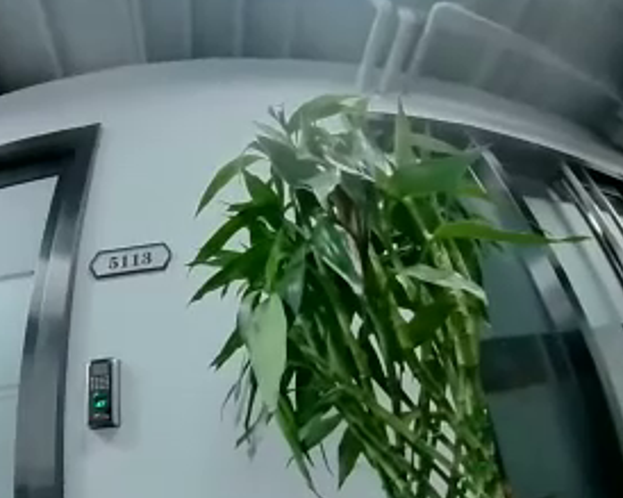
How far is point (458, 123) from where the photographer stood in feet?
6.27

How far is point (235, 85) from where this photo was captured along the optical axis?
183.7cm

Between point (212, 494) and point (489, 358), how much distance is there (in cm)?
103.6

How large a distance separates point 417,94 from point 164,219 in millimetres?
1745

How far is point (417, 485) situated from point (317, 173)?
493 millimetres

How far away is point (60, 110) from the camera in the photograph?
1556 millimetres

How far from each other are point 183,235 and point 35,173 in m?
0.87

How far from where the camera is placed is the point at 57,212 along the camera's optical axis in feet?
3.67

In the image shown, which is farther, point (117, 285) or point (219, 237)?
point (117, 285)

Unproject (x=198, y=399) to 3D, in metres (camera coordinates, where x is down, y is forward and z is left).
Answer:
(0.372, 0.777, 0.285)

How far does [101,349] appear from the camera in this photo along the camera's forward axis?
810 mm

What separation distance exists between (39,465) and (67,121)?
1.58 m

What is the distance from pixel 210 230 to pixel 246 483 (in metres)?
0.80

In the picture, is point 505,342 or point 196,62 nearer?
point 505,342

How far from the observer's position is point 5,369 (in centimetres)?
75.6

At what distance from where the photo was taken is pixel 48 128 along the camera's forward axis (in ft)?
4.75

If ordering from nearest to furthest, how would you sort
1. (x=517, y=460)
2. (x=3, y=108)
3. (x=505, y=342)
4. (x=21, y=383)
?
(x=21, y=383), (x=517, y=460), (x=505, y=342), (x=3, y=108)

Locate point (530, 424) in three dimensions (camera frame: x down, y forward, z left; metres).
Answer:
(0.551, 1.018, -0.800)

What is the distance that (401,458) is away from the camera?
0.44 meters

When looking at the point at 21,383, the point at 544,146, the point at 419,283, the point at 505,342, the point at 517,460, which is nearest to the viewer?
the point at 419,283

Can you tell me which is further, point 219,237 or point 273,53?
point 273,53

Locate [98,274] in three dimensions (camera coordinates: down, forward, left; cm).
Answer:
(4.5, 96.3, 65.8)

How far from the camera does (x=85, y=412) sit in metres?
0.69
